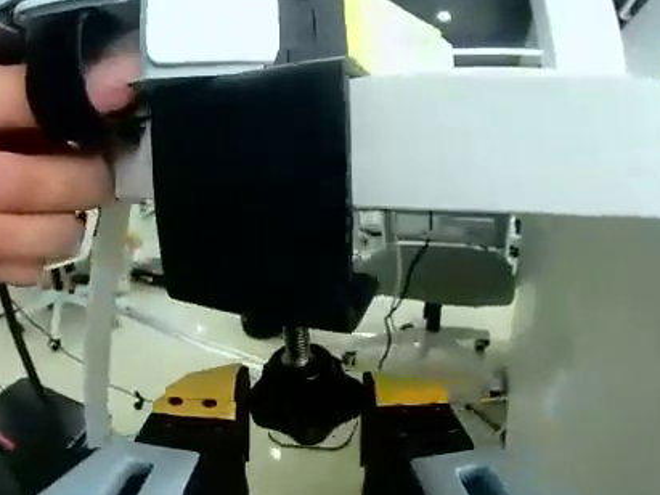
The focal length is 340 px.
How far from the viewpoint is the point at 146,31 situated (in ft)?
0.176

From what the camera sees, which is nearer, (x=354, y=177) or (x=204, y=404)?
(x=354, y=177)

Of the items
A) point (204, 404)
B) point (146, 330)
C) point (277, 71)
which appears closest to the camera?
point (277, 71)

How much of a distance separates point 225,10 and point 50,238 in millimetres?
82

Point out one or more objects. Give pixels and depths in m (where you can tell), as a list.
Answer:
- white desk [551, 148]: 0.044 m
- office chair [445, 275]
- black clamp fixture [254, 195]: 0.065 m
- black knob [302, 391]: 0.098 m

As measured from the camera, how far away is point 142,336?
4.332ft

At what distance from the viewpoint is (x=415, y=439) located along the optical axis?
69 mm

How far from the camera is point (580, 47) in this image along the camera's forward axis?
1849 millimetres

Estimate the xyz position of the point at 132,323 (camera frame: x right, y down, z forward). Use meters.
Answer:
(-0.937, 0.396, 1.419)

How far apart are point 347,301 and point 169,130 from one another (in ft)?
0.179

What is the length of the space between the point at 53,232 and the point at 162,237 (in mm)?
42

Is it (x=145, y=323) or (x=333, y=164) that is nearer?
(x=333, y=164)

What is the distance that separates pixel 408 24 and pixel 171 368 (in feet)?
4.326

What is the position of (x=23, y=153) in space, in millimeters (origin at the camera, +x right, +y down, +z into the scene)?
(-88, -24, 65)

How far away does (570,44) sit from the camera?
6.198ft

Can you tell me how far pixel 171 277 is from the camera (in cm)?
7.9

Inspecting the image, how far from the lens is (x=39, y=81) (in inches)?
2.07

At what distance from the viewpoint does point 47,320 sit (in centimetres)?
118.1
